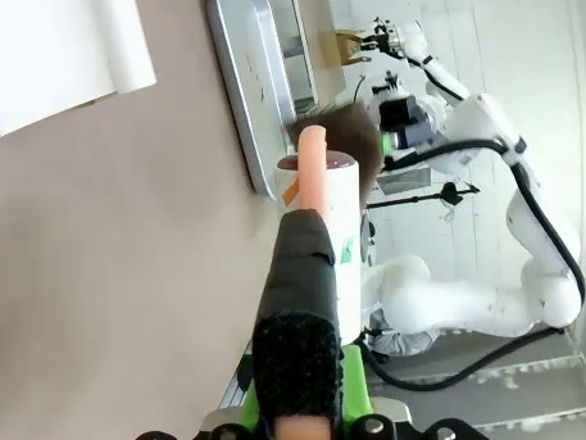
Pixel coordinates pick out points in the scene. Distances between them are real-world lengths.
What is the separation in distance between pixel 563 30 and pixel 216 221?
3733mm

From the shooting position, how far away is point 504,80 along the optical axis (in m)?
3.410

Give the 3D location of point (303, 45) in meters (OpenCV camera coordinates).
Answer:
(0.043, -0.810, 2.046)

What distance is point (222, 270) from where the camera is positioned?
1.894 ft

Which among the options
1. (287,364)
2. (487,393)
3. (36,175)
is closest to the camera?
(287,364)

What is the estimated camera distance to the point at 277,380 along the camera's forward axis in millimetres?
97

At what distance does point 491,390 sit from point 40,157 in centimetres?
410.3

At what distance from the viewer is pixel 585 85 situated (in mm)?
3055

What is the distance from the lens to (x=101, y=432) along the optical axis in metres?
0.309

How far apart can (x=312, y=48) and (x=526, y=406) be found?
3222 millimetres

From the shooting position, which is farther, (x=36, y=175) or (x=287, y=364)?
(x=36, y=175)

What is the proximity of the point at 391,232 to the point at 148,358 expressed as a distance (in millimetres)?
3675

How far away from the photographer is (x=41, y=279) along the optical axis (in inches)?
11.16

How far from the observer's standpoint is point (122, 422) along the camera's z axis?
0.334m

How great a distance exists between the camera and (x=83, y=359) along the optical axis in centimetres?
31.0

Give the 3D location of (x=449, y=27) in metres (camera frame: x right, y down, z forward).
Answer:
(1.252, -1.588, 3.417)

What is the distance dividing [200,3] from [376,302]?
0.702 metres

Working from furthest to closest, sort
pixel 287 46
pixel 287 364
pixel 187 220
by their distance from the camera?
pixel 287 46 > pixel 187 220 > pixel 287 364

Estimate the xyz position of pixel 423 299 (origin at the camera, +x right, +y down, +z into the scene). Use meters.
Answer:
(0.260, 0.155, 0.882)

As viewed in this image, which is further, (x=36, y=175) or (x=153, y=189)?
(x=153, y=189)

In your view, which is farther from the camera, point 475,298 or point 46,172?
point 475,298

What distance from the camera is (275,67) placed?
3.069 feet

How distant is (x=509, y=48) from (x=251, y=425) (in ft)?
12.900
